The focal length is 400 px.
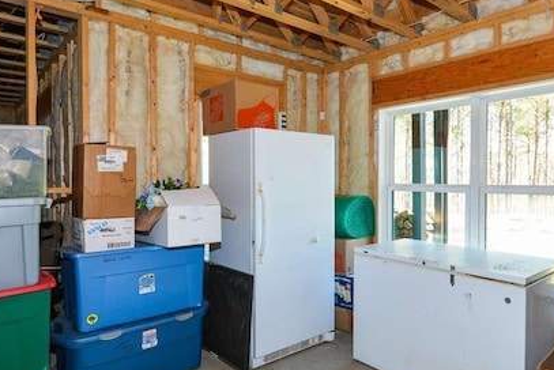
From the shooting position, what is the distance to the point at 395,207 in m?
4.08

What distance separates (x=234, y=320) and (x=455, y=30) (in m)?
3.05

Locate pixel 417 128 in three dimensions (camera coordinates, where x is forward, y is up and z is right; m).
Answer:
(3.91, 0.56, 1.41)

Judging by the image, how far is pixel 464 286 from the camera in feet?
7.89

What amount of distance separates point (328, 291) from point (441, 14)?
2697mm

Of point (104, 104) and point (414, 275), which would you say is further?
point (104, 104)

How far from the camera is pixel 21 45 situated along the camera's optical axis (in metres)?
4.37

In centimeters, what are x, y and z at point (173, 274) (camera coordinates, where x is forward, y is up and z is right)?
(298, -66, -75)

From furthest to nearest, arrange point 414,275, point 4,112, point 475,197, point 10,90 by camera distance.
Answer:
point 4,112 > point 10,90 > point 475,197 > point 414,275

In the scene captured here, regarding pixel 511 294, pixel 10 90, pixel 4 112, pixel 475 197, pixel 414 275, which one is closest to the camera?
pixel 511 294

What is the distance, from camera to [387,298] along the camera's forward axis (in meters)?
2.88

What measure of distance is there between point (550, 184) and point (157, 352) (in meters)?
3.18

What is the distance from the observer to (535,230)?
301 cm

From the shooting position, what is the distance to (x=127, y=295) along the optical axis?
2.78 m

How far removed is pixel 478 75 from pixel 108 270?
319 cm

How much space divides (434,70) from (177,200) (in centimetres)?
251

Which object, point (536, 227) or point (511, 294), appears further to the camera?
point (536, 227)

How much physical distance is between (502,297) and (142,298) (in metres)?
2.34

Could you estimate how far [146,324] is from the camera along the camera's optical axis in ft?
9.27

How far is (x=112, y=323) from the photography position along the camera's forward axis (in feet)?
8.96

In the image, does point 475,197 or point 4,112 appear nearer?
point 475,197

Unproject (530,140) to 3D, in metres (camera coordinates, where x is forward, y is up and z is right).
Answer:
(3.03, 0.35, 2.02)

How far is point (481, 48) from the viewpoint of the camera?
10.6 ft
